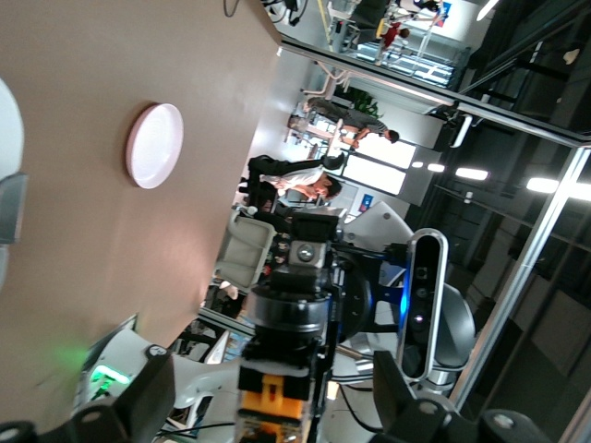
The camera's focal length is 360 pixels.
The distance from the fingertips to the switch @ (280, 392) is 0.023 metres.
